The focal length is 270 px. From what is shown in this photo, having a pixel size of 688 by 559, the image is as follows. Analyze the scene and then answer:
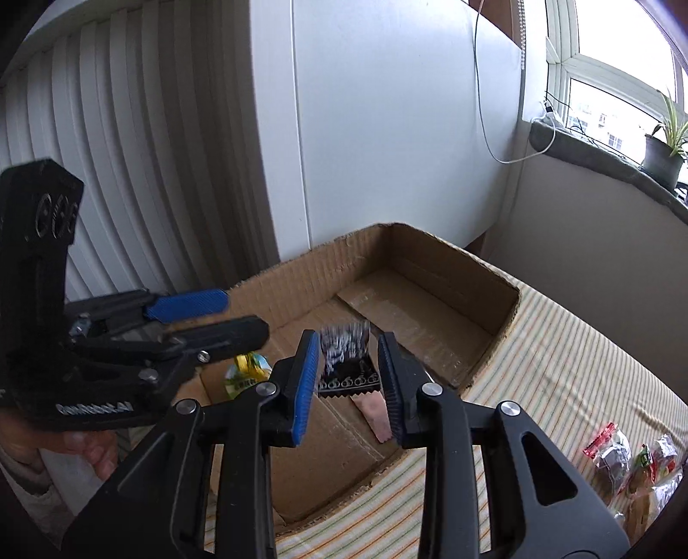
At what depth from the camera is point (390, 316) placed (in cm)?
25.4

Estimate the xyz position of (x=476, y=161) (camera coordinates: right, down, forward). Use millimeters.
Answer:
(254, -213, 438)

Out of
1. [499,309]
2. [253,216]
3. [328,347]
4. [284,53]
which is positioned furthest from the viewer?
[253,216]

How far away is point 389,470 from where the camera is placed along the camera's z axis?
0.324 feet

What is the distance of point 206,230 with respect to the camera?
0.317 meters

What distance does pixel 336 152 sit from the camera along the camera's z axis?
24.0 centimetres

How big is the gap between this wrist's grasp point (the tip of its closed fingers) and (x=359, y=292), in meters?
0.151

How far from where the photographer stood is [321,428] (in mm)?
168

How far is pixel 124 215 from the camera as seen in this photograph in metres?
0.232

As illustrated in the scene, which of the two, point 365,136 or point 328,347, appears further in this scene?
point 365,136

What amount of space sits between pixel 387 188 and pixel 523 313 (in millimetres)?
223

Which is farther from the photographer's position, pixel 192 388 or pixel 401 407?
pixel 192 388

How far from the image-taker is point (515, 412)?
61 mm

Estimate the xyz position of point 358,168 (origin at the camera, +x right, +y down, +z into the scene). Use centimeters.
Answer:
(1.4, -11.0, 26.9)

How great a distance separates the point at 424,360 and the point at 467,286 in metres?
0.083

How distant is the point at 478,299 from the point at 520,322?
0.070 meters

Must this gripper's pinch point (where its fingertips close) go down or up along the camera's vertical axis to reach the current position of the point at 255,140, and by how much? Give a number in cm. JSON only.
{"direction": "up", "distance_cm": 14.0}

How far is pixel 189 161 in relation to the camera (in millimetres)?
257

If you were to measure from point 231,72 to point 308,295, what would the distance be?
0.226 meters

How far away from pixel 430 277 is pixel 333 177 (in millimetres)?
145

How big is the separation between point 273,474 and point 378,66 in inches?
14.44

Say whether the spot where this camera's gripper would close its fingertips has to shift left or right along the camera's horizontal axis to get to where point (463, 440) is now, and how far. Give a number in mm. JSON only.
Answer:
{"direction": "right", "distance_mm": 30}

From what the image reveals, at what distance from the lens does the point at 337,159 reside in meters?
0.245

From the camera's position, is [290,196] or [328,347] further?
[290,196]

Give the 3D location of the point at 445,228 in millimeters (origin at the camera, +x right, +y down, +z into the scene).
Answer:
(190, -82, 476)

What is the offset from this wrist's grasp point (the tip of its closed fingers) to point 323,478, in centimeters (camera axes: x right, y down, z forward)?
(-1.6, 10.1, 0.8)

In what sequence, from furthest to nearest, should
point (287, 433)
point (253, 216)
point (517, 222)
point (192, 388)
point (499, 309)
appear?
point (517, 222) → point (253, 216) → point (499, 309) → point (192, 388) → point (287, 433)
